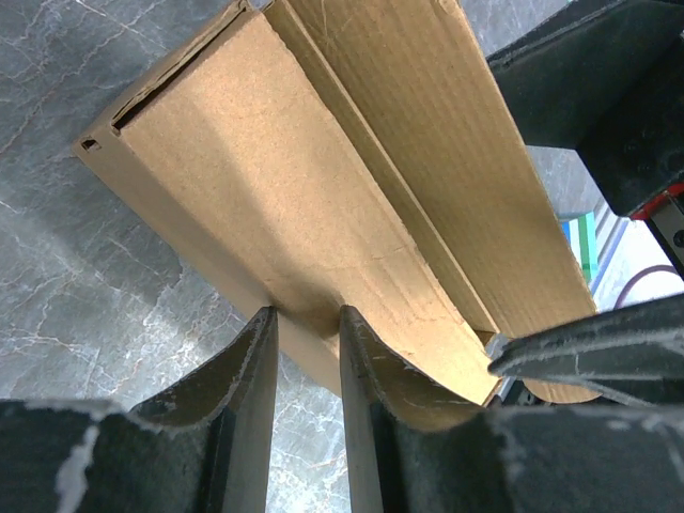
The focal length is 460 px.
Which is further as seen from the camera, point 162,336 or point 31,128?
point 162,336

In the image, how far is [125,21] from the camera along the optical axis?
0.19 m

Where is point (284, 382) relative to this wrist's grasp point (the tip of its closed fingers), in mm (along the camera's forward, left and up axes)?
(100, 20, -49)

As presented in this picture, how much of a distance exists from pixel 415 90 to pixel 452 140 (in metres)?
0.02

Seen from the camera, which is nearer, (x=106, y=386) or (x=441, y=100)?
(x=441, y=100)

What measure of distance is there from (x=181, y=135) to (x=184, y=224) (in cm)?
3.0

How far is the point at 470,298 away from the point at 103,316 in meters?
0.15

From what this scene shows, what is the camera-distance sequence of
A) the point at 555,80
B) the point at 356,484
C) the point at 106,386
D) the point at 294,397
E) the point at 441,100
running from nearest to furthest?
the point at 356,484 → the point at 441,100 → the point at 555,80 → the point at 106,386 → the point at 294,397

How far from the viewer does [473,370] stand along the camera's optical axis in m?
0.19

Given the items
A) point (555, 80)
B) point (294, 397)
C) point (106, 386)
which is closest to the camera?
point (555, 80)

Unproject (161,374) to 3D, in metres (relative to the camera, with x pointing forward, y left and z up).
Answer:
(0.202, 0.081, -0.053)

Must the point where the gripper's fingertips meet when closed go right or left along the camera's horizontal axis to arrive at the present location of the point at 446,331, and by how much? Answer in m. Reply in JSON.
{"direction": "right", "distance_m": 0.050}

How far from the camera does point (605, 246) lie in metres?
0.57

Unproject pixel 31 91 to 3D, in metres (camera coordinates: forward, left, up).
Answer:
(0.166, 0.117, 0.062)

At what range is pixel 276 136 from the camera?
0.12 meters

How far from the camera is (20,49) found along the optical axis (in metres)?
0.16

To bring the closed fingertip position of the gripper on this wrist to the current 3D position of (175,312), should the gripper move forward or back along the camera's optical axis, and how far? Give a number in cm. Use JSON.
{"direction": "forward", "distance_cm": 5.7}

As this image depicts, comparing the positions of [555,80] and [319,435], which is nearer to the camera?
[555,80]

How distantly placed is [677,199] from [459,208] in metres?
0.08

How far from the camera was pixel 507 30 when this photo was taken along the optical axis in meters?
0.41

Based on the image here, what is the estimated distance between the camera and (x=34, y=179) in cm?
16.7

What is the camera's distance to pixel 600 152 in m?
0.18

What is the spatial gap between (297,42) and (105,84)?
106mm

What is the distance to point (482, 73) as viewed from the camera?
11.8cm

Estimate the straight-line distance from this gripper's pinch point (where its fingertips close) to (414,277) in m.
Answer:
0.04

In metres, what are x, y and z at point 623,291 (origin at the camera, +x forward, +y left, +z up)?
(0.611, -0.359, -0.045)

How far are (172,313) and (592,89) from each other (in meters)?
0.19
